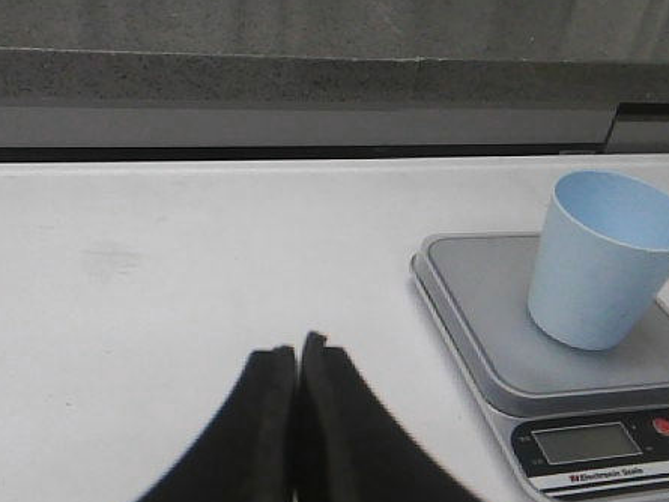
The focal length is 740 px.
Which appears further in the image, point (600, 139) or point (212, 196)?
point (600, 139)

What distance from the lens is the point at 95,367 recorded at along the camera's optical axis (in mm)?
420

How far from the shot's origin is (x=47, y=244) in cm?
50.3

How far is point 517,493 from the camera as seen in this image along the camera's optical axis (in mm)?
393

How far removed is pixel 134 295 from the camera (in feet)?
1.554

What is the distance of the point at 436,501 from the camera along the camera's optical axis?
75 mm

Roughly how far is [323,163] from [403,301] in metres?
0.185

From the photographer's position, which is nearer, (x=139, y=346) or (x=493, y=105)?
(x=139, y=346)

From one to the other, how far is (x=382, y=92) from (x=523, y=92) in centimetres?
13.0

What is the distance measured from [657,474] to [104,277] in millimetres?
344

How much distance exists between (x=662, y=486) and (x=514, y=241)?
0.185m

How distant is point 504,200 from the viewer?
63.1 centimetres

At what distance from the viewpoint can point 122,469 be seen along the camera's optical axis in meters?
0.370

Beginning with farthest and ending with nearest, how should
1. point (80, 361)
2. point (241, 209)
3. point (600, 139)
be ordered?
point (600, 139), point (241, 209), point (80, 361)

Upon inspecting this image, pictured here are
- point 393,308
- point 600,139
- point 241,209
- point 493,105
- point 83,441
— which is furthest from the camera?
point 600,139

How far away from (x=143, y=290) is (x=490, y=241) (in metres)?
0.238

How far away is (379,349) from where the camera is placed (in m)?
0.466

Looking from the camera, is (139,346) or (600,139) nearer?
(139,346)

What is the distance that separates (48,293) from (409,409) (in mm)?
236

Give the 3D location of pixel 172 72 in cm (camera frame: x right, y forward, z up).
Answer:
(-12.5, 55.9, 13.7)

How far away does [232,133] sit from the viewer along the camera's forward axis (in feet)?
2.047

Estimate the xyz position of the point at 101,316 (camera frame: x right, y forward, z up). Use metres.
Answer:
(-0.145, 0.454, -0.041)

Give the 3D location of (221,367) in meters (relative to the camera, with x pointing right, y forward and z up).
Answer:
(-0.067, 0.435, -0.069)
